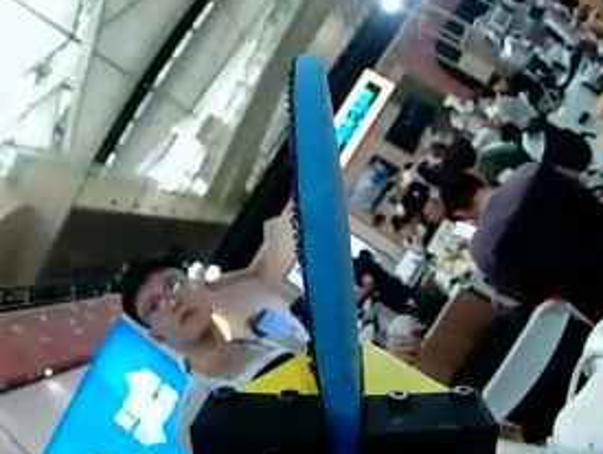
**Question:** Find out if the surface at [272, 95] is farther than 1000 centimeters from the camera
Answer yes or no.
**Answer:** No

